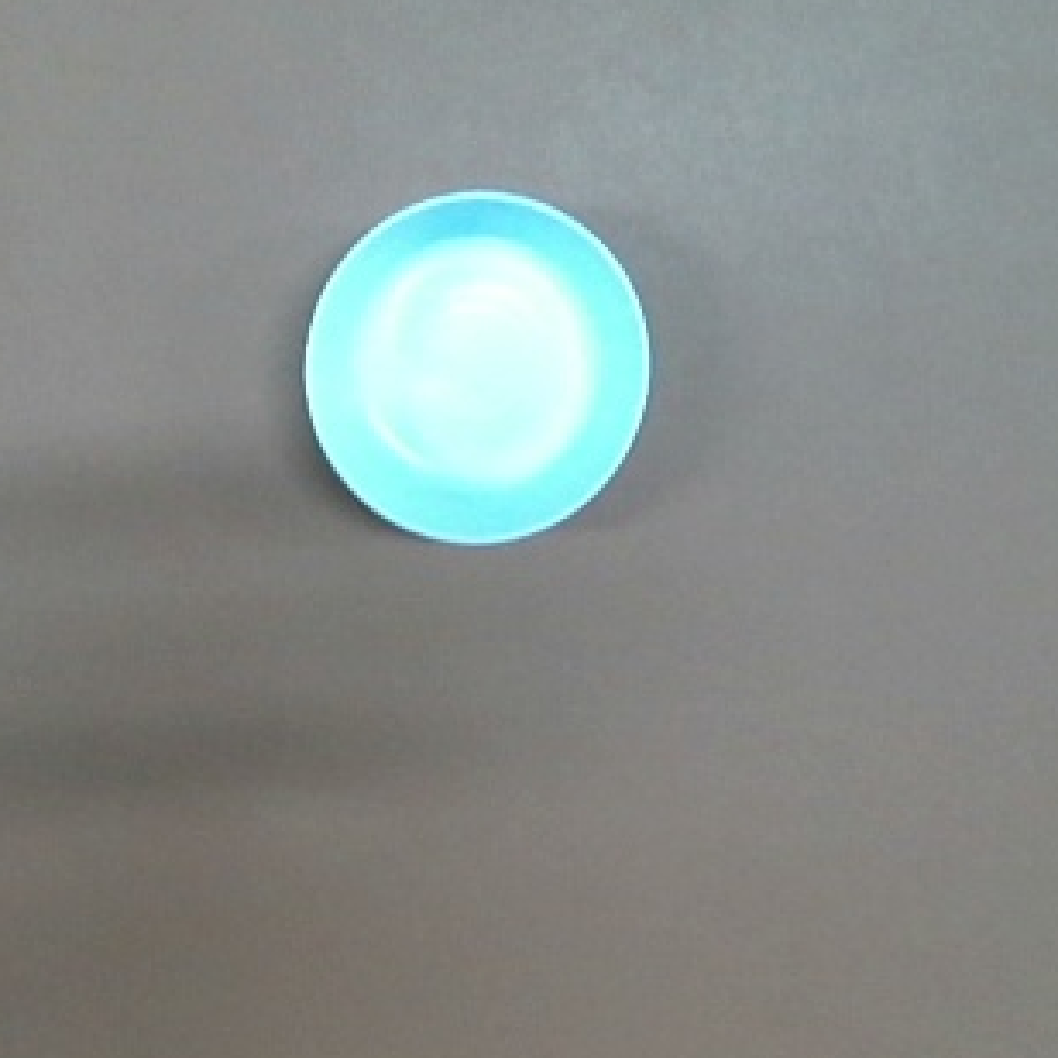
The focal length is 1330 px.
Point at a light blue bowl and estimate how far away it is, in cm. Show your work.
Location: (479, 338)
Edge pixels: (477, 194), (477, 544)
Apparent size = 544 − 194 = 350 px
Physical size ≈ 12.2 cm
Distance = focal length × physical size ÷ apparent size = 1330 × 12.2 ÷ 350 = 46.4 cm
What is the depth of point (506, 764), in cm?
54.9
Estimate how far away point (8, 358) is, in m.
0.511
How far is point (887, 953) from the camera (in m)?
0.565
